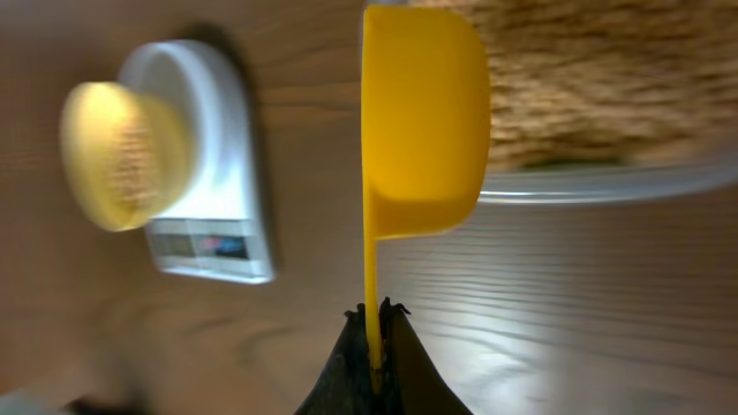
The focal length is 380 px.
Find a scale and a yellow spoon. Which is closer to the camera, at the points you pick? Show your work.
Scale: at (209, 241), depth: about 35.1 cm
Yellow spoon: at (423, 61), depth: about 9.4 cm
Comparison: 9.4 < 35.1
Answer: yellow spoon
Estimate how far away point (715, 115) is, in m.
0.143
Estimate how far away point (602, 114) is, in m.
0.163
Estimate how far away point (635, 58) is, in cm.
15.7
